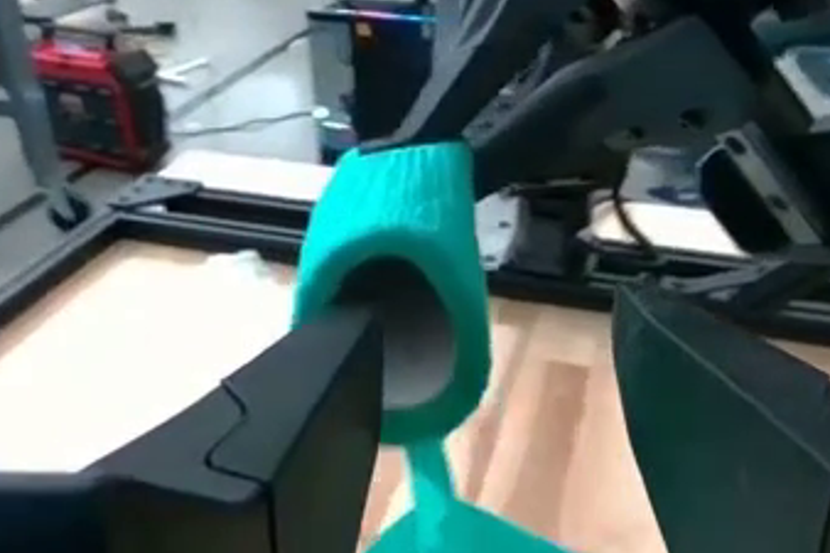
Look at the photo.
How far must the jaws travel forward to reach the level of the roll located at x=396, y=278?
1.6 cm

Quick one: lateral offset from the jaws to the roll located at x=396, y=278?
left by 1.5 cm

